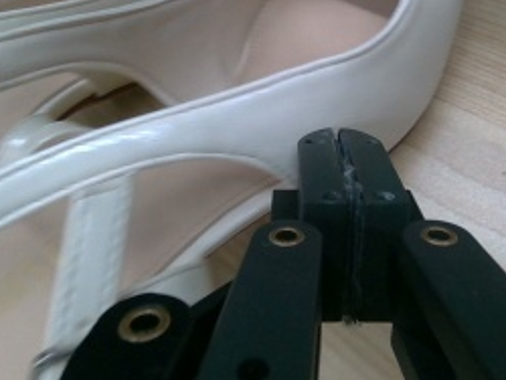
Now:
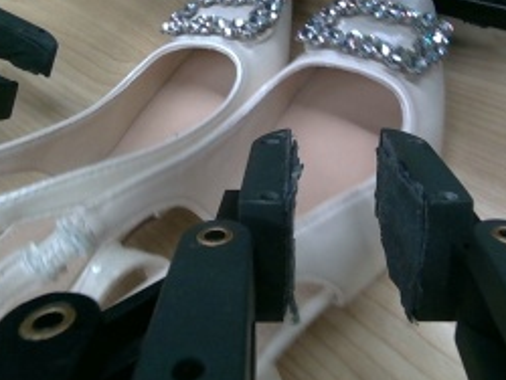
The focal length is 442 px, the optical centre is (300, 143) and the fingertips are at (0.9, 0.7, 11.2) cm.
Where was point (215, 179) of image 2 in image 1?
[172, 50]
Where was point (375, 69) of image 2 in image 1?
out of view
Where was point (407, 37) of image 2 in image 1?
out of view
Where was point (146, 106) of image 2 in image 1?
out of view
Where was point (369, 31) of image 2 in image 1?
out of view
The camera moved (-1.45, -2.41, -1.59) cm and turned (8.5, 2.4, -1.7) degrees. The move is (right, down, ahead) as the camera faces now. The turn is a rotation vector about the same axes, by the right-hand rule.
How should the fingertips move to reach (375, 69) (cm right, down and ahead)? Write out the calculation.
Match in image 1: out of view, so can't triangulate
Estimated depth ≈ 16.6 cm
Right of the camera = (x − centre x) × depth / focal length = (375 − 300) × 16.6 / 442 = 2.8 cm
Down from the camera = (y − centre y) × depth / focal length = (69 − 143) × 16.6 / 442 = -2.8 cm
From the fingertips = (right, down, depth) − fingertips = (2.8, -2.8, 16.6) − (0.9, 0.7, 11.2) = (1.9, -3.5, 5.4) cm
Is that point where the fingertips would close? no
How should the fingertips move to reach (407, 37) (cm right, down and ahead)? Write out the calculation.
Match in image 1: out of view, so can't triangulate
Estimated depth ≈ 16.9 cm
Right of the camera = (x − centre x) × depth / focal length = (407 − 300) × 16.9 / 442 = 4.1 cm
Down from the camera = (y − centre y) × depth / focal length = (37 − 143) × 16.9 / 442 = -4.1 cm
From the fingertips = (right, down, depth) − fingertips = (4.1, -4.1, 16.9) − (0.9, 0.7, 11.2) = (3.2, -4.8, 5.7) cm
Is that point where the fingertips would close? no
